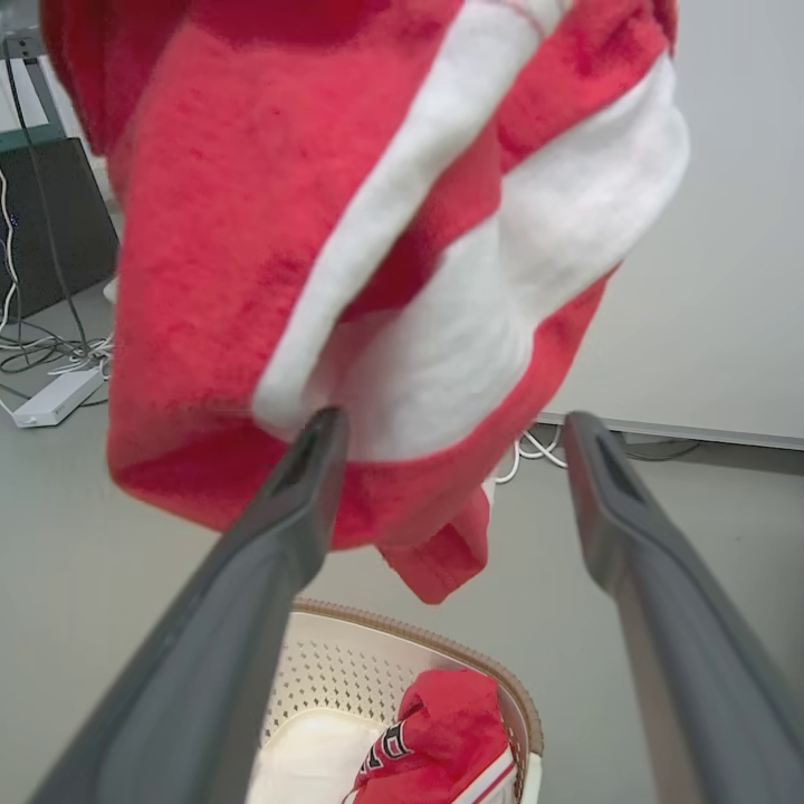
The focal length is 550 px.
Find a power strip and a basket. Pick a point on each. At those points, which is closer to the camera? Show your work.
Power strip: at (70, 389), depth ≈ 118.6 cm
Basket: at (359, 654), depth ≈ 48.9 cm
Compare the depths: 48.9 < 118.6
Answer: basket
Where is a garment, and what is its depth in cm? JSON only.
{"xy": [399, 160], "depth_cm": 6.8}
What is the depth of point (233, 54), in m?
0.081
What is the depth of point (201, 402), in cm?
7.5
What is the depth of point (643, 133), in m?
0.096
